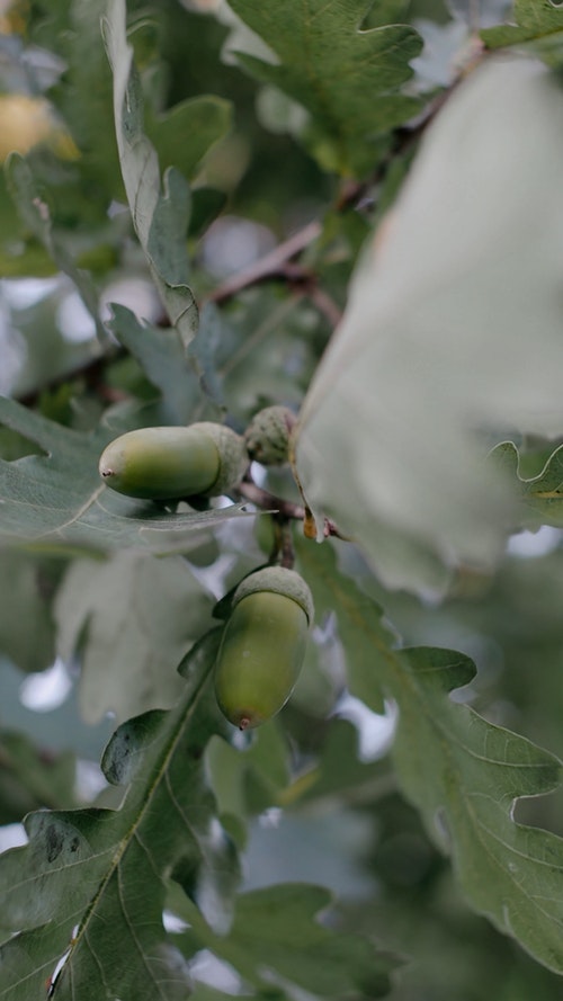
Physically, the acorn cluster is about 49 millimetres in length.
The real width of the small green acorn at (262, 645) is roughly 14 millimetres.
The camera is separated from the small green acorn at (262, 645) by 271 millimetres.
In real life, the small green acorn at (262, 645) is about 28 millimetres long.
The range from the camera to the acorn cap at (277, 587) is 280 millimetres.
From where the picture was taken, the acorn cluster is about 279 millimetres away.
